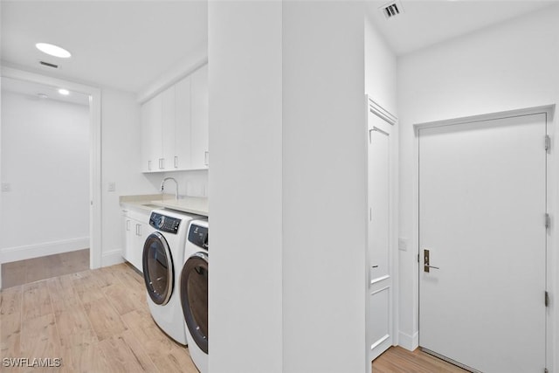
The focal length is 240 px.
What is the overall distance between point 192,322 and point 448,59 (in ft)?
8.86

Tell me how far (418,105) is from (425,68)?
0.98 feet

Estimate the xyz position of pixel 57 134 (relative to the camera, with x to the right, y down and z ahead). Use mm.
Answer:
(-3559, -839, 3773)

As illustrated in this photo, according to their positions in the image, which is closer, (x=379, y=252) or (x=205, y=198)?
(x=379, y=252)

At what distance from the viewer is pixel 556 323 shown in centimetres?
149

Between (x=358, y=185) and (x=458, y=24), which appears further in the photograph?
(x=458, y=24)

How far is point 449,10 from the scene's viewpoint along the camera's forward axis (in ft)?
5.12

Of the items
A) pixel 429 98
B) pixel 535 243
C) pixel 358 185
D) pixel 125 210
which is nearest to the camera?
pixel 358 185

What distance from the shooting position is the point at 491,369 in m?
1.73

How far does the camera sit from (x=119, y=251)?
3420 mm

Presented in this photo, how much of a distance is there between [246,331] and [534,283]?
85.0 inches

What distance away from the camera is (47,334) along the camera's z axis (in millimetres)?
1871

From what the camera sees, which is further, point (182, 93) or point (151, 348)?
point (182, 93)

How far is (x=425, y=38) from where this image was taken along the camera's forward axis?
6.07ft

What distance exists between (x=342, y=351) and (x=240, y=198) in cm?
35

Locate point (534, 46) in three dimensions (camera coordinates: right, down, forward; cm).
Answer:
(167, -91, 154)

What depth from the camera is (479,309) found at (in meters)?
1.79

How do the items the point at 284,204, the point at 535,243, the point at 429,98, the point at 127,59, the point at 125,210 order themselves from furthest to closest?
the point at 125,210 → the point at 127,59 → the point at 429,98 → the point at 535,243 → the point at 284,204

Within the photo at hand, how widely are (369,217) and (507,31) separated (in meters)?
1.59

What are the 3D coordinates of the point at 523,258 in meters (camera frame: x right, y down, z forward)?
(1.69, 0.50, 1.63)

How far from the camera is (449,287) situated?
1920 millimetres

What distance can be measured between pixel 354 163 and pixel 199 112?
7.94 feet

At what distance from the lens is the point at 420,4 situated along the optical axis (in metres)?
1.51
